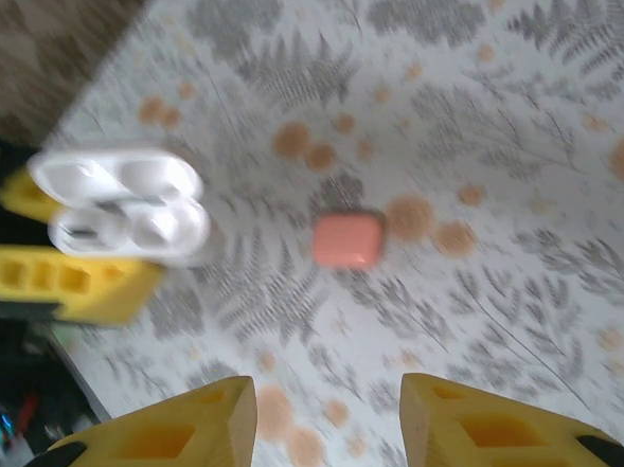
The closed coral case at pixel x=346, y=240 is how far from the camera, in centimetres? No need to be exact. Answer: Around 33 centimetres.
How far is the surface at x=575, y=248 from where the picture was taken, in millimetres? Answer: Around 282 millimetres.
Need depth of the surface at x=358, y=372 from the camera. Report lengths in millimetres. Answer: Around 317 millimetres.
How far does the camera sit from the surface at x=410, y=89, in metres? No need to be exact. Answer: Around 0.38 metres.
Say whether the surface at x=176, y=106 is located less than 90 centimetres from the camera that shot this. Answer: Yes.
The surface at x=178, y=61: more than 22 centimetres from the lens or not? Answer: Yes.
